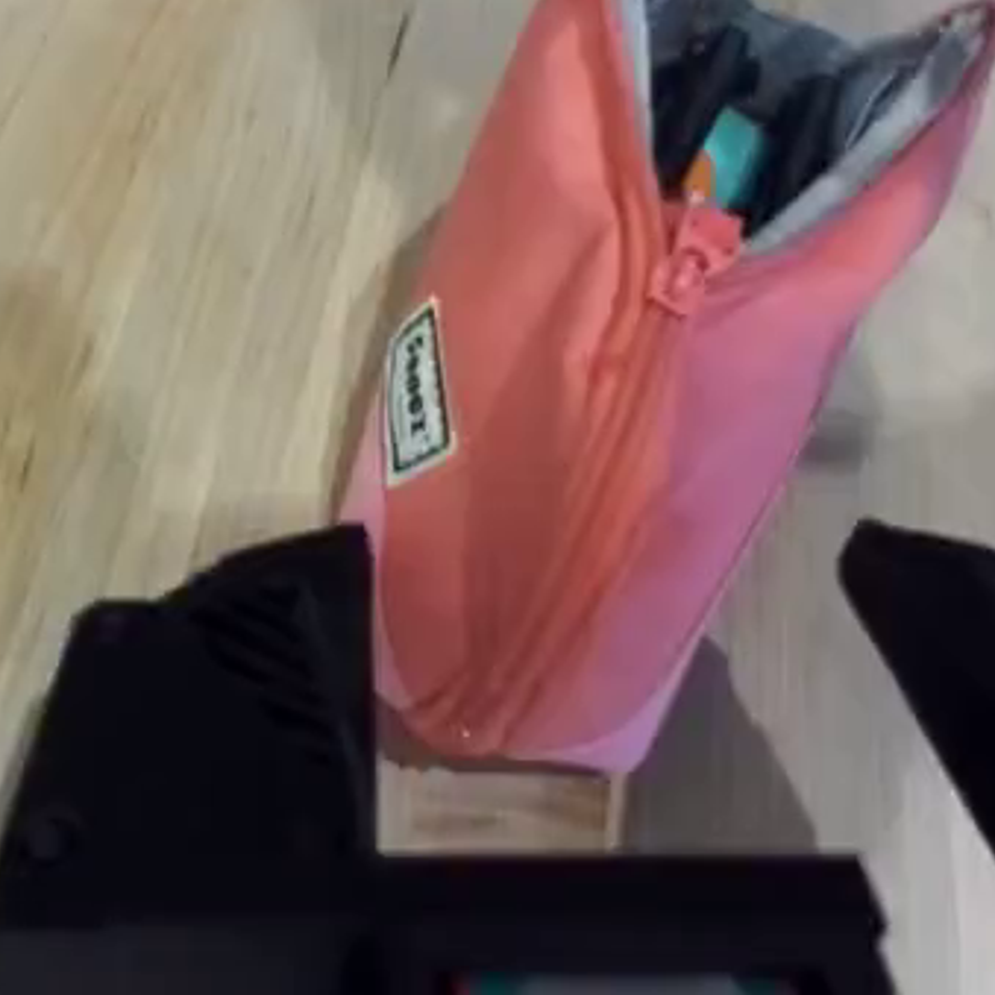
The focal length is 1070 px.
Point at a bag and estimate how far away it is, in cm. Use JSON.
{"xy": [620, 344], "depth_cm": 18.0}
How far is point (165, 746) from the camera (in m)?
0.136
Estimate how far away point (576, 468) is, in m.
0.181
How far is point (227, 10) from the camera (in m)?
0.309
